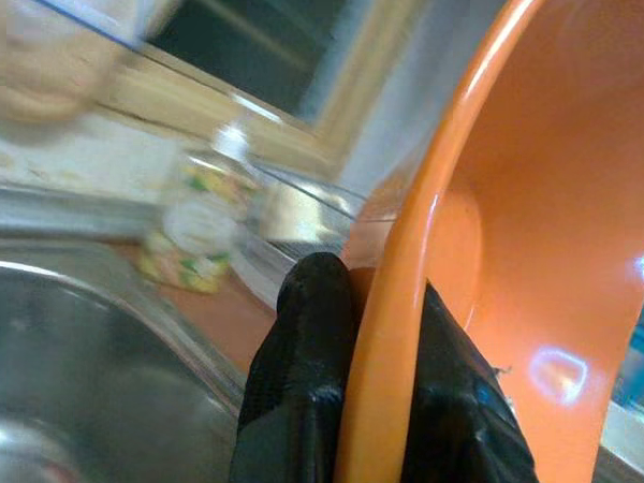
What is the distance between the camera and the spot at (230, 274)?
About 47.5 cm.
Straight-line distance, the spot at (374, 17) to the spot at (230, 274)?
About 50.3 cm.
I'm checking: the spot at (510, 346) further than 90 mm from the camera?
Yep.
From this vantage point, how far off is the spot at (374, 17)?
About 71.3 cm.
